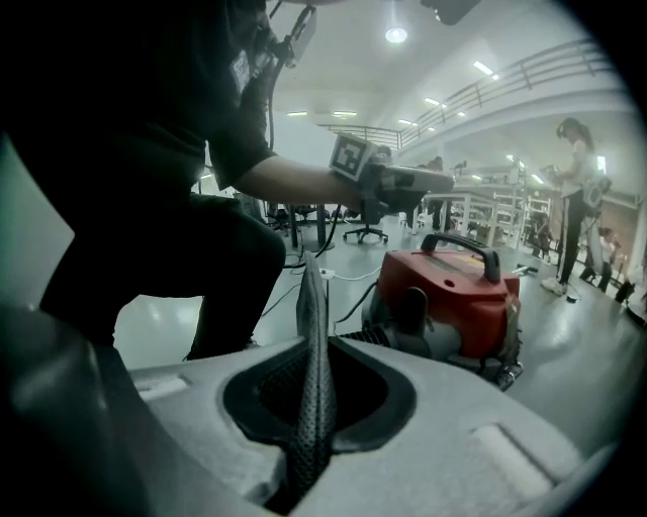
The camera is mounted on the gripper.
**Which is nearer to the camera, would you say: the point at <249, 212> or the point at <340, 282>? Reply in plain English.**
Comparing the point at <249, 212> and the point at <340, 282>, the smaller distance from the camera belongs to the point at <340, 282>.

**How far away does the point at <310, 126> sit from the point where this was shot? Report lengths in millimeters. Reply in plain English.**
From where the picture was taken, the point at <310, 126> is about 3105 mm away.

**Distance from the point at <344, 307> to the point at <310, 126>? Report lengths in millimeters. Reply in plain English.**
From the point at <310, 126> to the point at <344, 307> it is 4255 mm.

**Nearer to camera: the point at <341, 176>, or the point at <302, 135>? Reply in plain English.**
Checking the point at <341, 176> against the point at <302, 135>, the one with less depth is the point at <341, 176>.

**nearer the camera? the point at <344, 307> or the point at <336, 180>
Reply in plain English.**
Of the point at <344, 307> and the point at <336, 180>, nearest the camera position is the point at <336, 180>.

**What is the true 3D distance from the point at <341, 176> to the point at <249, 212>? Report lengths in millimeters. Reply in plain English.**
The real-world distance between the point at <341, 176> and the point at <249, 212> is approximately 3709 mm.

